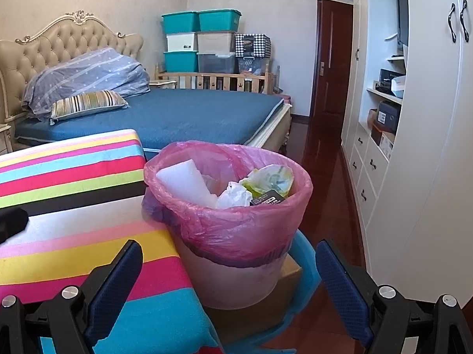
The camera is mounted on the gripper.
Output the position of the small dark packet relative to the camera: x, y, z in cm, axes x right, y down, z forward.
(5.3, 2.2, 30.2)
